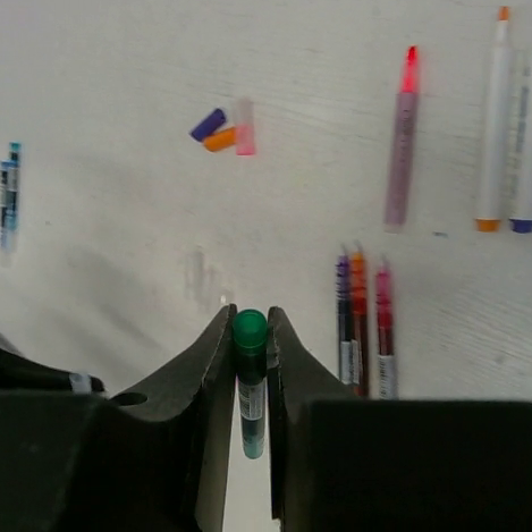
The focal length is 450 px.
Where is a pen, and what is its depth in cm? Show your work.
Pixel: (406, 101)
Edges: (394, 229), (412, 47)
Apparent size = √((412 − 394)² + (229 − 47)²) = 183 px
True size ≈ 10.4 cm
Distance = focal length × true size / apparent size = 450 × 10.4 / 183 = 25.6 cm
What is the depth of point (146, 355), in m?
0.45
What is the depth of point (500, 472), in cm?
3.1
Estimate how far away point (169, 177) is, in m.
0.39
